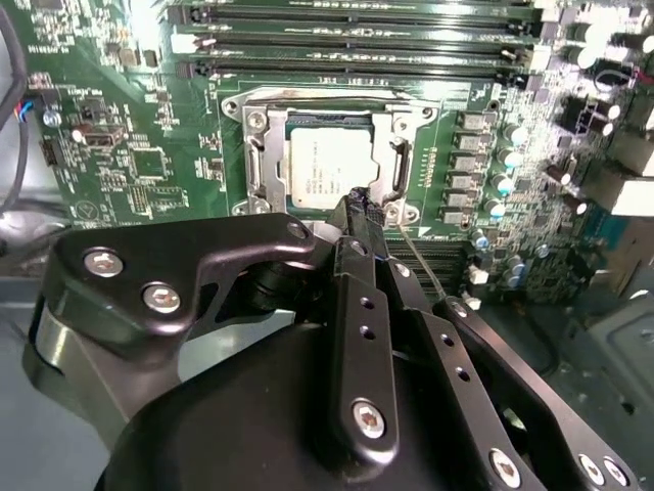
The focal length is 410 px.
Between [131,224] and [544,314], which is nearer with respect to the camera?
[131,224]

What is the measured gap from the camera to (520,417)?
0.312 ft

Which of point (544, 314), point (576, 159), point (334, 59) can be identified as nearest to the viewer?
point (334, 59)

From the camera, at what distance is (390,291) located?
0.380ft

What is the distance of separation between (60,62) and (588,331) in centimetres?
28.9

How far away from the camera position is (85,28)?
0.574 feet

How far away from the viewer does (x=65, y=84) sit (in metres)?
0.187

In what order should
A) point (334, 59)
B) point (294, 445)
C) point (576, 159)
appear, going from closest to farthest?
point (294, 445), point (334, 59), point (576, 159)

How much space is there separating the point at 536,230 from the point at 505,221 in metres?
0.021

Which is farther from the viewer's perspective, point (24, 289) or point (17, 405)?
point (24, 289)

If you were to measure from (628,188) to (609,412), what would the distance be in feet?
0.344

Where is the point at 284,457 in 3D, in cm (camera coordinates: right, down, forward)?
(-0.6, 3.2, 6.0)

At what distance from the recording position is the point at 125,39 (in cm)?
17.7

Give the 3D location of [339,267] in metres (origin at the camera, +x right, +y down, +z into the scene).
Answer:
(0.004, 0.006, 0.109)

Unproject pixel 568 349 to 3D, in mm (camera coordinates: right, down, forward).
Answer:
(133, 58, 219)

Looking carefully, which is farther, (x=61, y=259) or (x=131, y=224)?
(x=131, y=224)

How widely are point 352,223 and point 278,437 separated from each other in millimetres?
90

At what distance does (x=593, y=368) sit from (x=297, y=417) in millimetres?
196

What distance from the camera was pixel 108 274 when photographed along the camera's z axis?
6.9 cm

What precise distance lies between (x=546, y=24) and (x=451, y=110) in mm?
51

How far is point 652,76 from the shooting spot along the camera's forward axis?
0.182 metres

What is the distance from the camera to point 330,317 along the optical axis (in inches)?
3.49

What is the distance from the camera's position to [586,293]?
24.1cm
